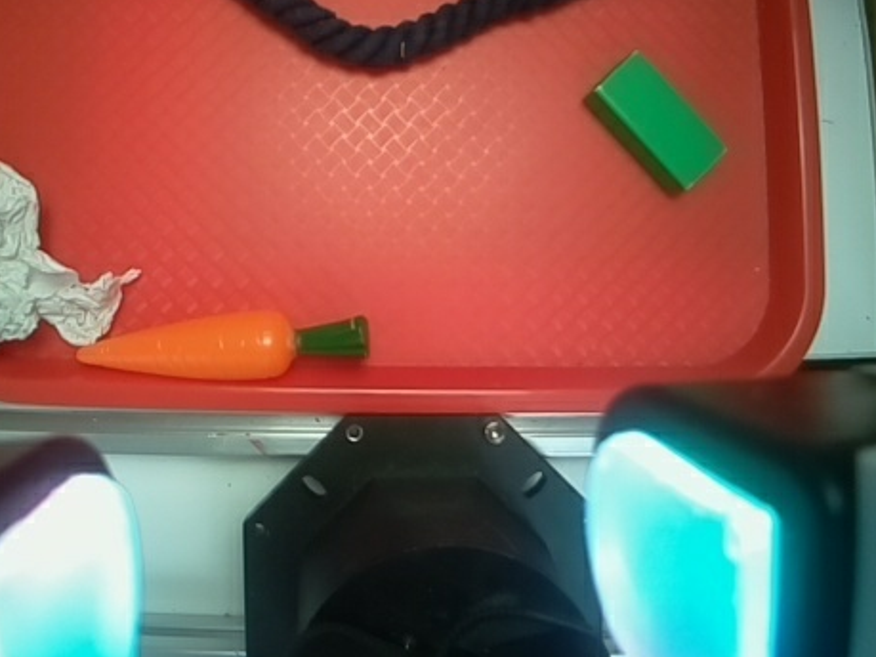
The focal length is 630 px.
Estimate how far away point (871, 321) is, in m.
0.291
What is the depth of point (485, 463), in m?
0.262
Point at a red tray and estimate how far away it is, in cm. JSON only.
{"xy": [365, 382], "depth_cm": 27.1}
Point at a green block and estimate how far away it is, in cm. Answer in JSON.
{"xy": [657, 119], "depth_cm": 27.3}
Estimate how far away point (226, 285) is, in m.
0.279
